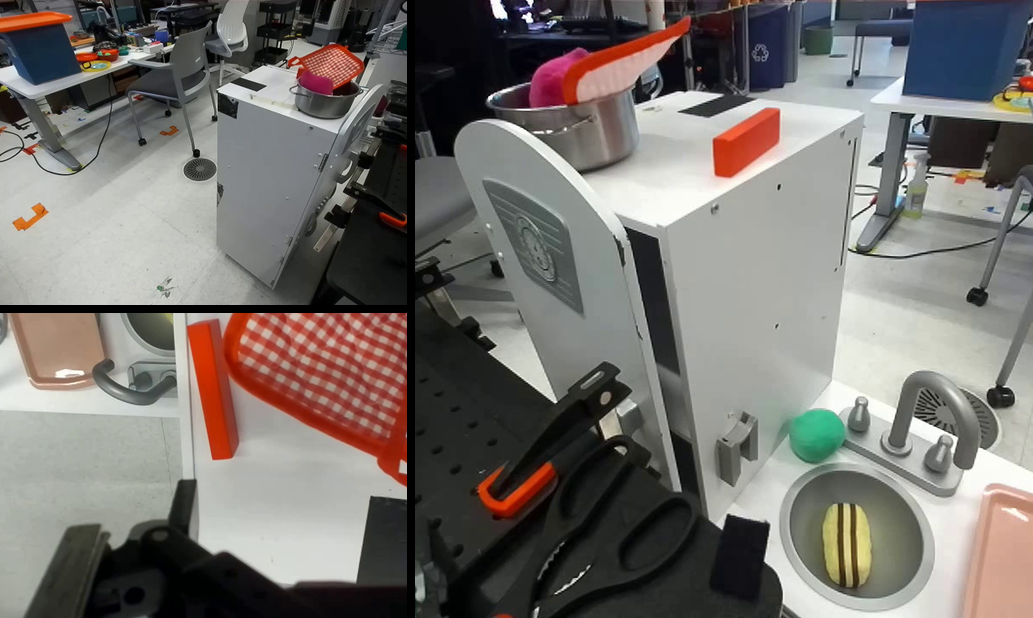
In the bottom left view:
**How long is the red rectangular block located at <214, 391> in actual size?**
89 mm

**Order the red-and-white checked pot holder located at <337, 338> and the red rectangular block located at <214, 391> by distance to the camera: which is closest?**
The red-and-white checked pot holder

